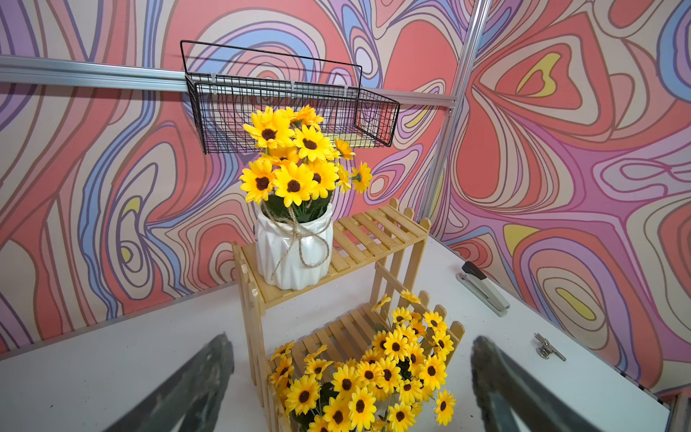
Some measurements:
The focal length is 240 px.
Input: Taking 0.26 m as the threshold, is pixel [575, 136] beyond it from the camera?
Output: yes
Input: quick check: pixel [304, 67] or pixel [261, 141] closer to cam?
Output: The nearer to the camera, of pixel [304, 67] and pixel [261, 141], is pixel [261, 141].
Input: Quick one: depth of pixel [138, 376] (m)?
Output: Measured from the camera, pixel [138, 376] is 0.44 m away.
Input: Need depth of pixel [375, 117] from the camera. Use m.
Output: Pixel [375, 117] is at a depth of 0.71 m.
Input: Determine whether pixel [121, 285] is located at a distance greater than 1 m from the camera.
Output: no
